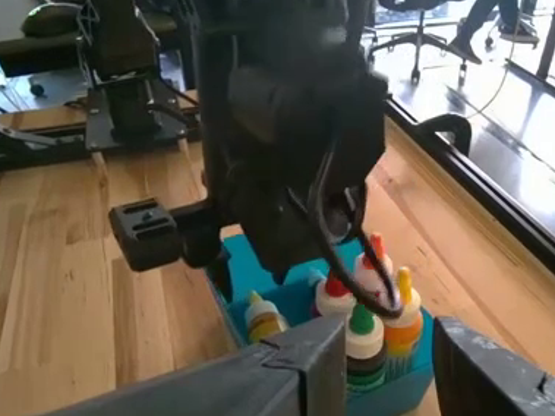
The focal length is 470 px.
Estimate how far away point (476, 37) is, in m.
3.322
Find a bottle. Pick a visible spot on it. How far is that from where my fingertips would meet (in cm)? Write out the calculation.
Where the fingertips would meet: pixel (395, 332), depth ≈ 10.9 cm
Bottle: pixel (404, 337), depth ≈ 30.2 cm
Forward = object depth - fingertip depth = 30.2 - 10.9 = 19.3 cm
Right of the fingertips ≈ 2.5 cm
Down from the fingertips ≈ 3.7 cm
Total distance = sqrt(forward^2 + right^2 + down^2) = sqrt(19.3^2 + 2.5^2 + 3.7^2) = 19.8 cm
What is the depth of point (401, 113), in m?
0.705
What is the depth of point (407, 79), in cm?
307.1
